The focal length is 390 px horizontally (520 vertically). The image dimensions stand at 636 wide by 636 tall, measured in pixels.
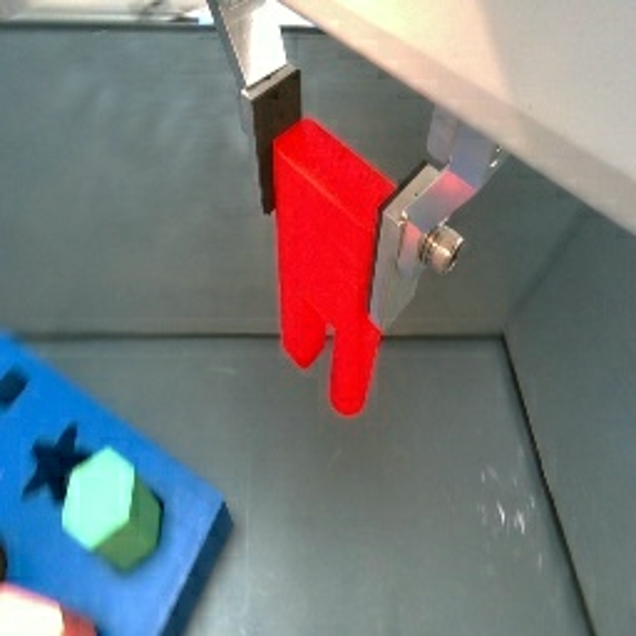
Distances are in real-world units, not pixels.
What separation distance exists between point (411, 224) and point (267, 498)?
259mm

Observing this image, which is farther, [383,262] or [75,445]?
[75,445]

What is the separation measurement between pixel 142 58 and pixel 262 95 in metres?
0.280

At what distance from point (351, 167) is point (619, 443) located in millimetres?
299

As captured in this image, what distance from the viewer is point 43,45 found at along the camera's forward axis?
0.335 m

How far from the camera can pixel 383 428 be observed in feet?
1.145

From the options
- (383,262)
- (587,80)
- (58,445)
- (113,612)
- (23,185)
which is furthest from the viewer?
(23,185)

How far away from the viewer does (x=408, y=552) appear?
302 millimetres

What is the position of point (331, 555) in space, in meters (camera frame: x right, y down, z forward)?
(0.016, 0.138, 0.300)

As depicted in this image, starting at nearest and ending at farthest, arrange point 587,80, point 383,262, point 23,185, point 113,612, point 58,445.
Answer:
1. point 587,80
2. point 383,262
3. point 113,612
4. point 58,445
5. point 23,185

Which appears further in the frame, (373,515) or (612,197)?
(373,515)

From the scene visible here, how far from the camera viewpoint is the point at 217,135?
351 millimetres

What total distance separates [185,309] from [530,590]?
1.121ft

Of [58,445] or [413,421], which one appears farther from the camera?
[413,421]

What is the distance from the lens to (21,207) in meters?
0.354

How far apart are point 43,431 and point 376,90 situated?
0.343 m

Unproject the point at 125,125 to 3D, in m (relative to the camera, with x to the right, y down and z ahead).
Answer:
(-0.167, -0.131, 0.347)

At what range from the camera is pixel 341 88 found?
13.69 inches

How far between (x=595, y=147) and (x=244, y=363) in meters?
0.337

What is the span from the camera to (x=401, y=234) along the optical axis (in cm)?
10.3

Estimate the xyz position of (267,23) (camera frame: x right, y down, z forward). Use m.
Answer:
(-0.014, -0.069, 0.120)

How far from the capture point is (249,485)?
12.68 inches

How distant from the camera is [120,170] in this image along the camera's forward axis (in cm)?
35.3
